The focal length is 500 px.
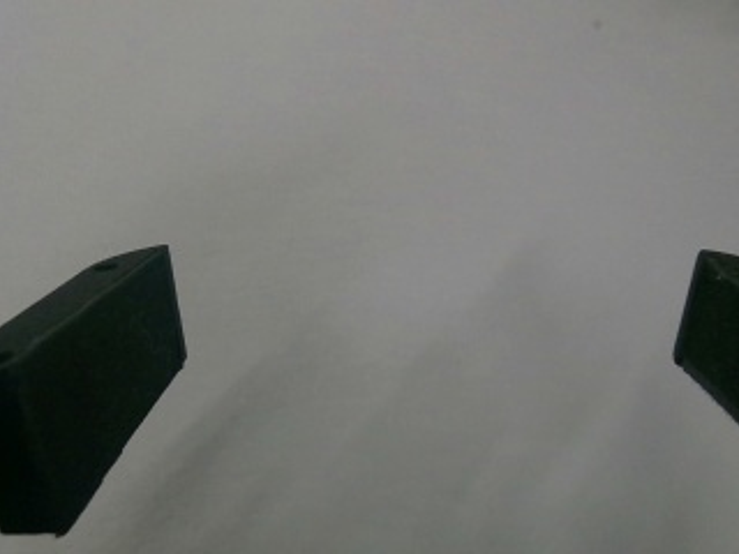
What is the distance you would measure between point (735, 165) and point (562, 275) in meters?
0.080

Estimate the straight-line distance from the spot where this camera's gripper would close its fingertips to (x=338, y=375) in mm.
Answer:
36

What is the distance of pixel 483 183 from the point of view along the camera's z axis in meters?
0.158

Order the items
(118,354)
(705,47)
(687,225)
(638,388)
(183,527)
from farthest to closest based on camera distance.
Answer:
(705,47), (687,225), (638,388), (183,527), (118,354)

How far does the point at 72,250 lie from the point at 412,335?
0.097 metres

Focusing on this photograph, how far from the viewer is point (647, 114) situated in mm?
174

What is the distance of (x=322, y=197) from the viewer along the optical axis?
6.09 inches

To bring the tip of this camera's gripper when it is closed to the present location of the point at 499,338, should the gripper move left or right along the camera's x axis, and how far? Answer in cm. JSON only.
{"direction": "right", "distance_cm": 2.0}

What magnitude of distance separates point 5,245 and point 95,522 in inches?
3.15

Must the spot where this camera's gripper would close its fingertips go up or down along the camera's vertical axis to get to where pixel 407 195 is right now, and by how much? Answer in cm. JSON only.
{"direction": "up", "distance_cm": 3.2}

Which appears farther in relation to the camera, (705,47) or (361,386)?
(705,47)

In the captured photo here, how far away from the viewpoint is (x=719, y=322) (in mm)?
77

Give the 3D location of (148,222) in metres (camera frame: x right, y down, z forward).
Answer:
(-0.063, -0.016, 0.147)

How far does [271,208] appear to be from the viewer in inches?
5.98

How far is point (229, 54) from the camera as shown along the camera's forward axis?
0.181 metres

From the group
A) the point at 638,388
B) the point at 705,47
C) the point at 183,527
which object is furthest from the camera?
the point at 705,47

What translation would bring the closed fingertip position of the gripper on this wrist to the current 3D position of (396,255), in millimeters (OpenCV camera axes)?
(-8, -13, 36)

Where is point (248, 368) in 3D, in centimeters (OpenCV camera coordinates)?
(-3.1, 2.3, 12.9)

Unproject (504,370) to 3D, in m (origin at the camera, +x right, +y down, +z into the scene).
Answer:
(0.036, 0.025, 0.133)

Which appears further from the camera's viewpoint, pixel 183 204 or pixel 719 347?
pixel 183 204

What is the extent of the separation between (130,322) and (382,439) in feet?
0.223

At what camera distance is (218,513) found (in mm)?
113

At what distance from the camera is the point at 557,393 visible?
5.15 inches

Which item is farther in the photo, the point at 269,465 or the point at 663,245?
the point at 663,245

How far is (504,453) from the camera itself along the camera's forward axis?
0.123 m

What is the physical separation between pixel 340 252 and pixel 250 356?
0.128 ft

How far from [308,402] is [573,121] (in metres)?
0.130
